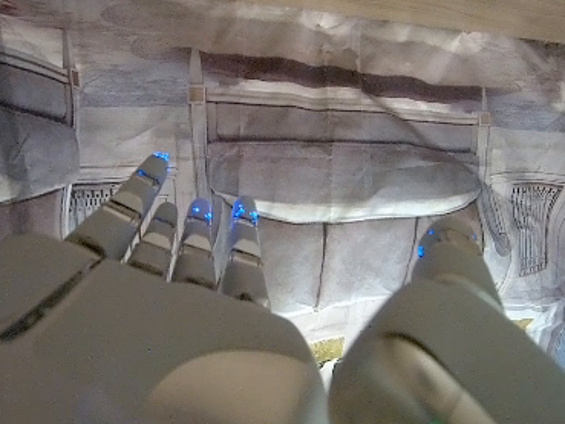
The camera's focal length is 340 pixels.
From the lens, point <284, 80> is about 52.3 cm away.
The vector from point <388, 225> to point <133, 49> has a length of 48.8 cm.
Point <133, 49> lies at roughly 46.6 cm from the camera.
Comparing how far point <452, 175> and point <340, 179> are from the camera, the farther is point <452, 175>.
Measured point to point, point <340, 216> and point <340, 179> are 5.5 cm apart.
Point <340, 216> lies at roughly 57.1 cm from the camera.
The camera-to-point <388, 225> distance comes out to 62.3 cm.
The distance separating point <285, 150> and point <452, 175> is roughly 35.2 cm.
